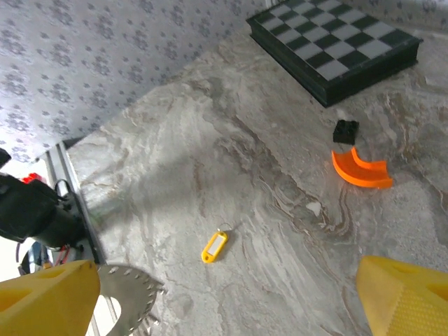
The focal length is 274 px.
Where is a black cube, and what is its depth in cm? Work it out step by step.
Pixel: (346, 131)
Edges: (343, 143), (347, 120)
Span in the image = sqrt((347 - 343)^2 + (143 - 120)^2) = 23 px
Real span ≈ 3.5 cm
Depth = focal length * real span / span in the image = 274 * 3.5 / 23 = 41.7 cm
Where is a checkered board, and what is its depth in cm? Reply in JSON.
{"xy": [336, 42], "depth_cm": 50.7}
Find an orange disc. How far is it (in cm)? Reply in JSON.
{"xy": [360, 170], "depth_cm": 36.9}
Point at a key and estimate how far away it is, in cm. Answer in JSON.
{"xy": [215, 246], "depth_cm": 38.4}
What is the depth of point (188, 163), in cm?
50.3
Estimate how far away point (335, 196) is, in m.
0.373
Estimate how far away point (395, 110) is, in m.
0.425
